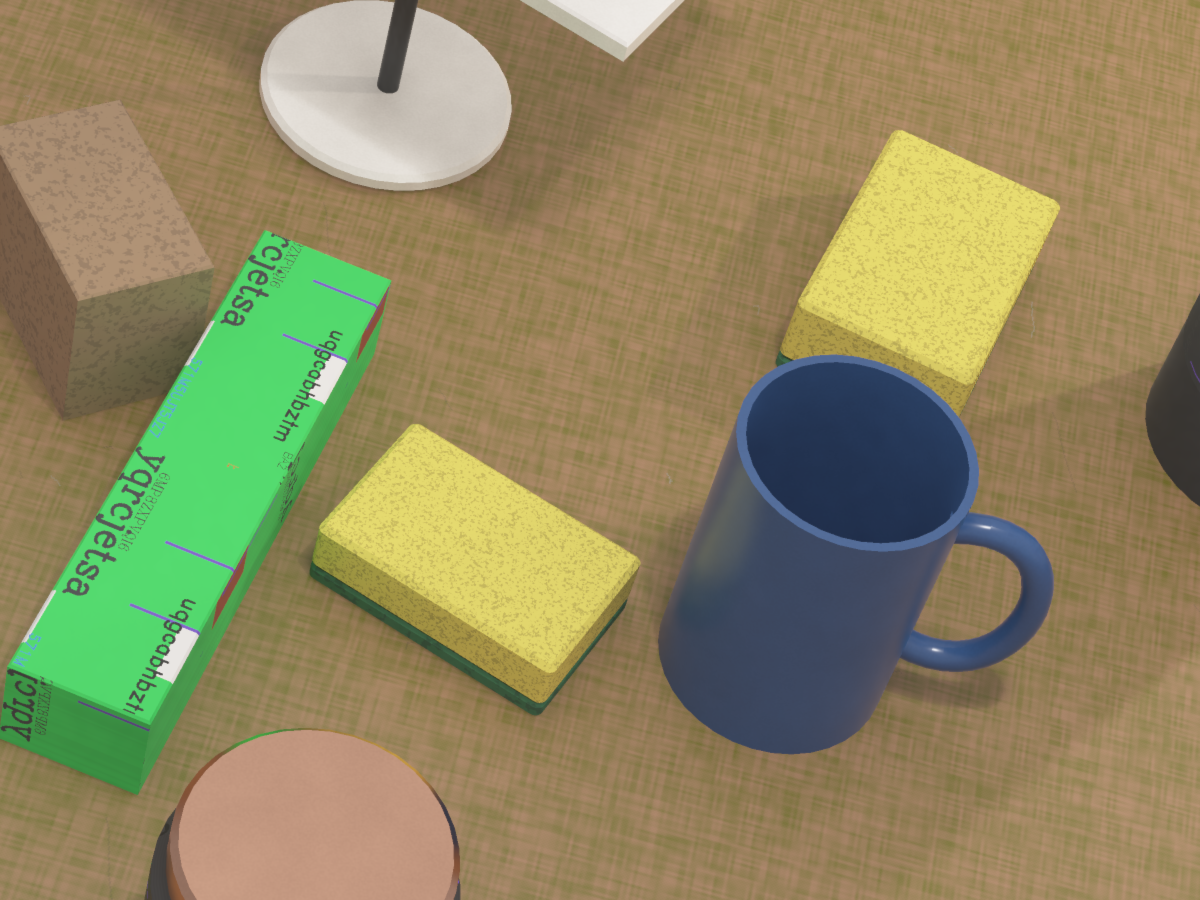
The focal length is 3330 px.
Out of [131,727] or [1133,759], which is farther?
[1133,759]

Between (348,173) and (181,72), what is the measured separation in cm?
7.5

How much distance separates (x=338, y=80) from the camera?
1.182 meters

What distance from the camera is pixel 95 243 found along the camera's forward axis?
1041 mm

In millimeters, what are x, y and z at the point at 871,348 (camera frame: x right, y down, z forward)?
(92, -34, 1124)

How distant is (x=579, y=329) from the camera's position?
1142mm

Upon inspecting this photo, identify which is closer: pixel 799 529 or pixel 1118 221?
pixel 799 529

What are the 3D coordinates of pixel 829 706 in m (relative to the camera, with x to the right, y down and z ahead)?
(0.071, 0.079, 1.029)

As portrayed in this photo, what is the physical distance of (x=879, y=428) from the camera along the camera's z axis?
3.376 ft

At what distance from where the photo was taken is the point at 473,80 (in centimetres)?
119.6

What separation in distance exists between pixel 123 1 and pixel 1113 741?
440 millimetres

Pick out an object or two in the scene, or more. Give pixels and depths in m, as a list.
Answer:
- box [193, 515]: 1.009 m
- sponge [923, 268]: 1.145 m

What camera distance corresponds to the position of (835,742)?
3.450 ft

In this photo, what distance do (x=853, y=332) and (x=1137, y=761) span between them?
172 millimetres

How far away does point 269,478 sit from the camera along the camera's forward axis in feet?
3.360

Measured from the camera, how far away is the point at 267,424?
1.037 meters

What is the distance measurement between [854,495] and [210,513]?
0.668 ft

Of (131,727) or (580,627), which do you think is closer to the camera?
(131,727)
